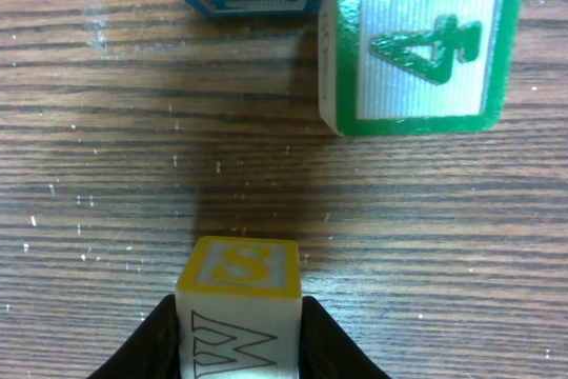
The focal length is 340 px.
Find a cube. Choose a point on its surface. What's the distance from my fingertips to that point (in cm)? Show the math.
Where the fingertips would meet: at (248, 313), depth: about 9.5 cm
Cube: at (239, 285), depth: about 8.2 cm
Ahead = object depth - fingertip depth = 8.2 - 9.5 = -1.3 cm
Right of the fingertips: about -0.2 cm
Down from the fingertips: about -1.2 cm
Total distance = sqrt(ahead^2 + right^2 + down^2) = sqrt((-1.3)^2 + (-0.2)^2 + (-1.2)^2) = 1.8 cm
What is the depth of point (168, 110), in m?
0.10
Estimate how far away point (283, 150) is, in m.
0.10
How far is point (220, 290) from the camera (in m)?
0.08
